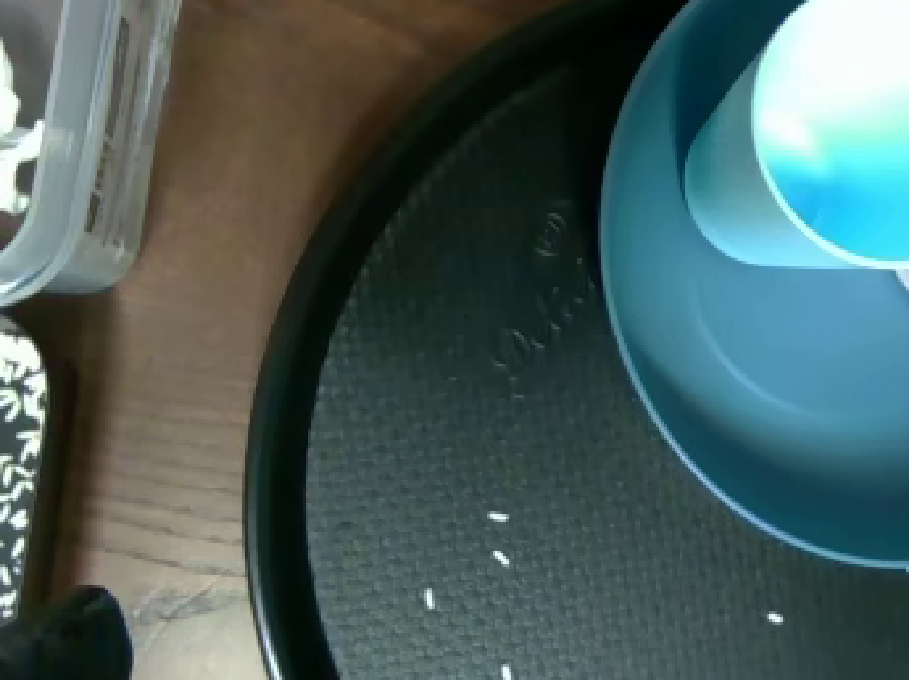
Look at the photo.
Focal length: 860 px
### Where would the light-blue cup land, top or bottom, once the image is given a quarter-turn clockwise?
bottom

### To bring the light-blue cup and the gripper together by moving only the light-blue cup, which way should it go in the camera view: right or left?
left

